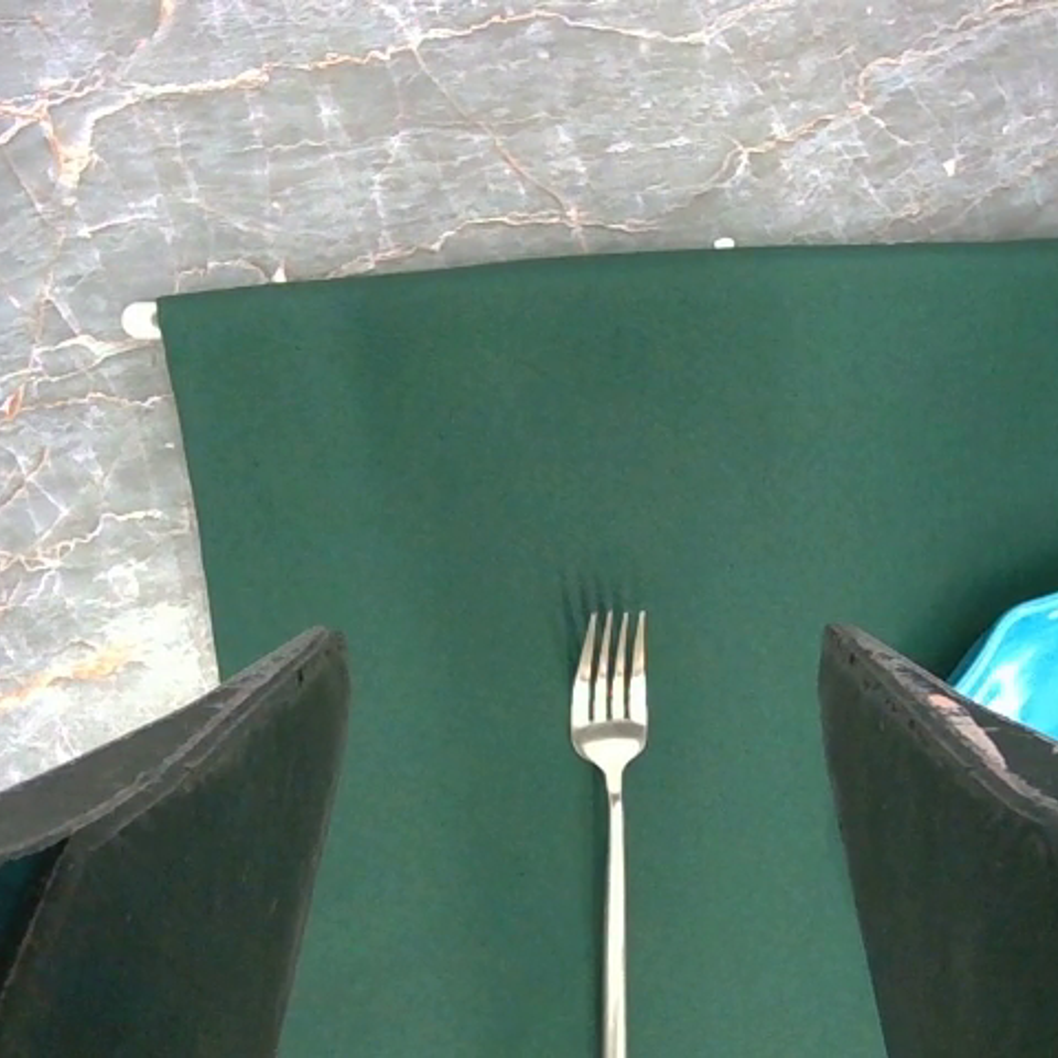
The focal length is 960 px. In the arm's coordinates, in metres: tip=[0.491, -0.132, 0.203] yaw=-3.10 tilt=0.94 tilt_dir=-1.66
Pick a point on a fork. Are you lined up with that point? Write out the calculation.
Fork: at (607, 688)
Going straight down, the gripper lands at: (494, 611)
Gap right in the image ≈ 0.039 m
Gap up in the image ≈ -0.028 m
Image right, in the arm's axes = (cos(yaw), sin(yaw)) = (cos(-3.10), sin(-3.10)) = (-0.999, -0.042)
Image up, in the arm's axes = (-sin(yaw), cos(yaw)) = (0.042, -0.999)
Move = gap right × image right + gap up × image up = 0.039 × (-0.999, -0.042) + (-0.028) × (0.042, -0.999) = (-0.040, 0.026) m
Target = tip + move = (0.491, -0.132) + (-0.040, 0.026) = (0.451, -0.106) m
Distance to move = √((-0.040)² + 0.026²) = 0.048 m
Lined up (within 0.02 m)? 0.048 ≥ 0.02, so no
